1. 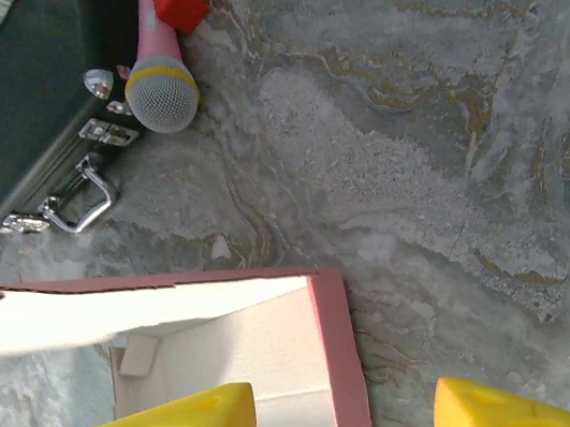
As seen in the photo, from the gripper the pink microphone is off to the left.
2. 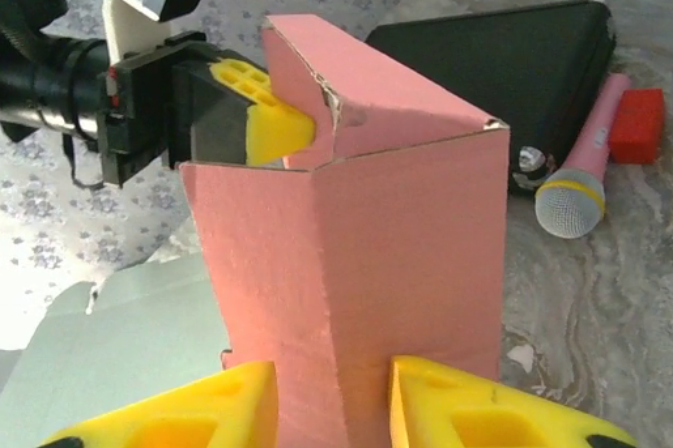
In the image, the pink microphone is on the right.
